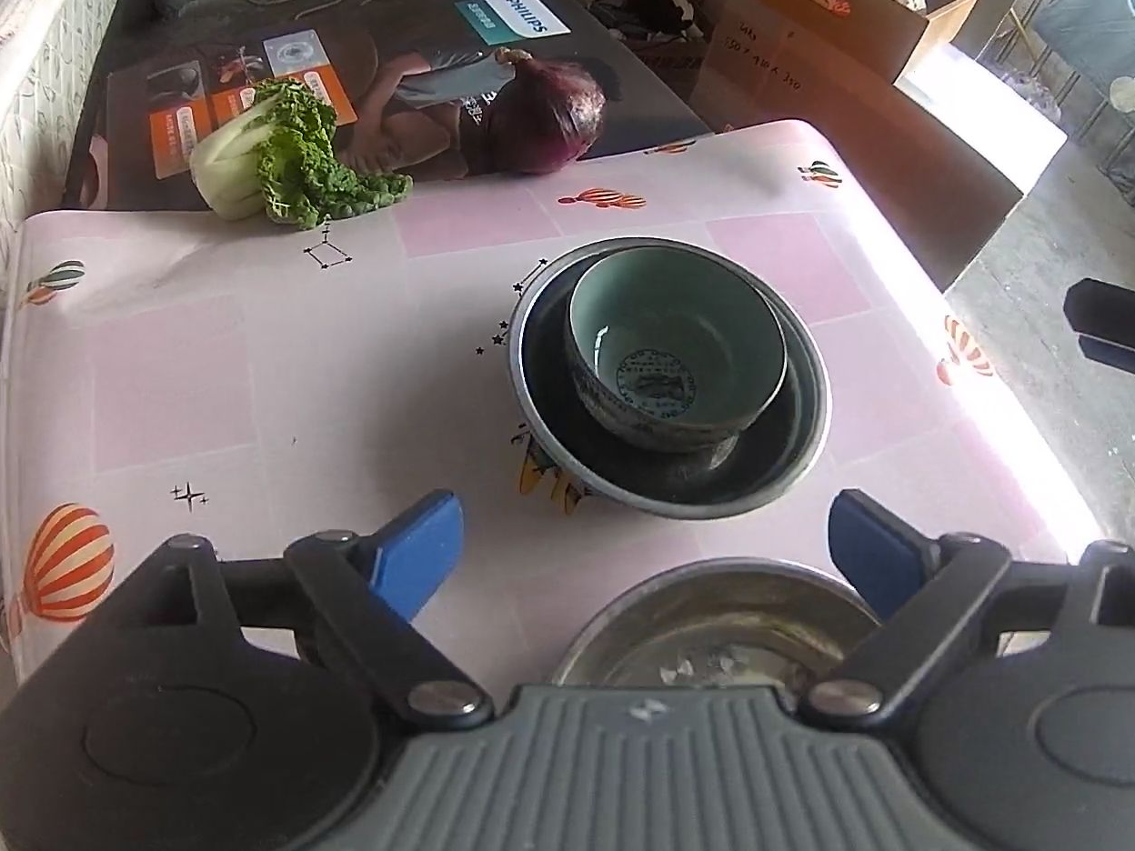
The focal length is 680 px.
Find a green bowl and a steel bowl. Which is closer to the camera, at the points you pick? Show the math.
Green bowl: pixel (677, 351), depth ~ 37.1 cm
Steel bowl: pixel (748, 470), depth ~ 32.1 cm
Compare the depths: 32.1 < 37.1
Closer to the camera: steel bowl
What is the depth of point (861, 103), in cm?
93.5
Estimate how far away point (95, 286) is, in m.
0.32
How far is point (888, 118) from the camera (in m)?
0.92
